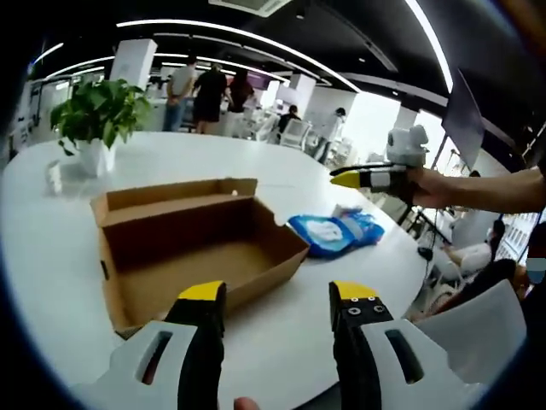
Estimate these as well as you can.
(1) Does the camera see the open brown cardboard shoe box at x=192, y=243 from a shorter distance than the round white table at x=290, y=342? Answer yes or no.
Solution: No.
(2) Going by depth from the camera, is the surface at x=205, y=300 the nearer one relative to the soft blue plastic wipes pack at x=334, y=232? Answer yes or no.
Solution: Yes.
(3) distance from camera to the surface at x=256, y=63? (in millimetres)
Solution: 5214
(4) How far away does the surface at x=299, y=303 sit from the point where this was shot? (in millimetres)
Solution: 275
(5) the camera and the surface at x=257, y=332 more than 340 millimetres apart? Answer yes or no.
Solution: No.
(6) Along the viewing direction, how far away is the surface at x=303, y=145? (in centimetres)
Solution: 313.7
